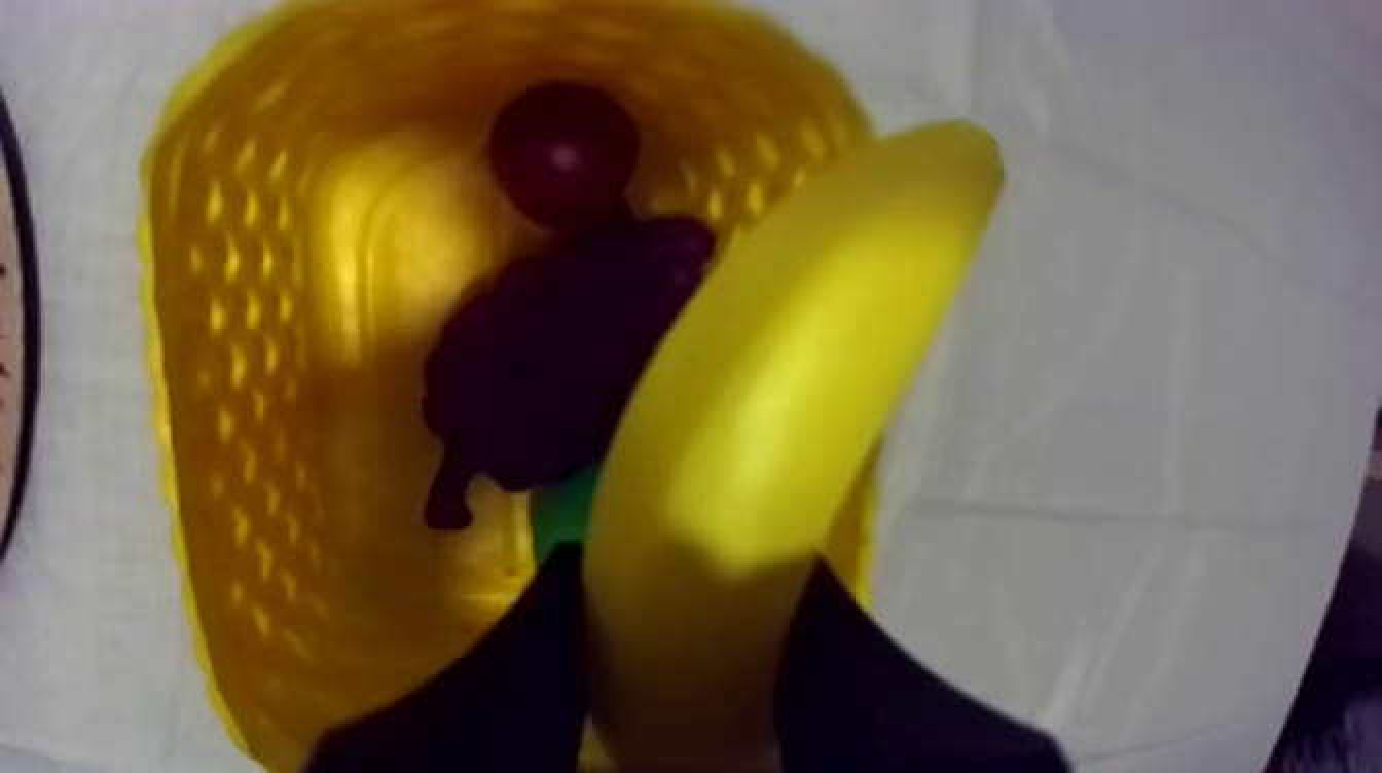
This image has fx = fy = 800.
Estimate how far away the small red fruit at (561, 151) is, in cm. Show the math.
Physical span ≈ 4.6 cm
Edge pixels: (528, 218), (594, 87)
Span in pixels = √((594 - 528)² + (218 - 87)²) = 147 px
Distance = focal length × physical span / span in pixels = 800 × 4.6 / 147 = 25.0 cm
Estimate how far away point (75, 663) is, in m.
0.23
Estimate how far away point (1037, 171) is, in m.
0.33
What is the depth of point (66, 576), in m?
0.23
